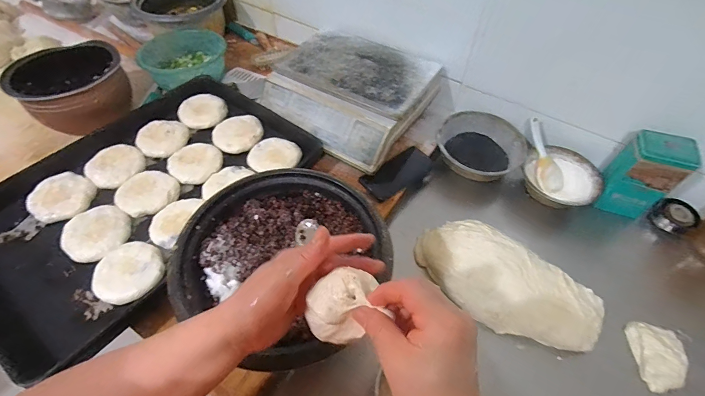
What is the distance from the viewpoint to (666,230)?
697 millimetres

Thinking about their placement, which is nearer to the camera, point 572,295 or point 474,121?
point 572,295

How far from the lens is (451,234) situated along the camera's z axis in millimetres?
668

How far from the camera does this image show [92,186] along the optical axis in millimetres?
685

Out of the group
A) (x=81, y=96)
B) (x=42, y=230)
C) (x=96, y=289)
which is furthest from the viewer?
(x=81, y=96)

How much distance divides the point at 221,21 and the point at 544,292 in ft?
3.56

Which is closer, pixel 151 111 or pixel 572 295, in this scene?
pixel 572 295

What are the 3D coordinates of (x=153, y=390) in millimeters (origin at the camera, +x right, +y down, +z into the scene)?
(-161, 155, 284)

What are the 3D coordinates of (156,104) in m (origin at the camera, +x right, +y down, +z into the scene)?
(-0.450, -0.214, 0.808)

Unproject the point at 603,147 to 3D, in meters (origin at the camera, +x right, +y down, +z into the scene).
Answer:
(0.547, -0.109, 0.762)

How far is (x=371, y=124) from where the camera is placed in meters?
0.71

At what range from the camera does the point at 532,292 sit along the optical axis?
1.966 feet

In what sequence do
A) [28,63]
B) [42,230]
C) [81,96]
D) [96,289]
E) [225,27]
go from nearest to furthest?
[96,289] → [42,230] → [81,96] → [28,63] → [225,27]

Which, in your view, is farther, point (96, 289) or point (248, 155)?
point (248, 155)

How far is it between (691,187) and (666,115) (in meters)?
0.15

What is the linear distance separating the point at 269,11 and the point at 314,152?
537mm

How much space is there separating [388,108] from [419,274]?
1.083 ft

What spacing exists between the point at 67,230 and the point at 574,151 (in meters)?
1.00

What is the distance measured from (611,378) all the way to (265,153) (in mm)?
723

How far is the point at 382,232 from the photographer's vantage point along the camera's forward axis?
0.50m

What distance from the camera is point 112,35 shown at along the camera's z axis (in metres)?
1.17

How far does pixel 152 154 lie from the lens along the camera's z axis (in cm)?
73.4

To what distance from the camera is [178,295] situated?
17.12 inches
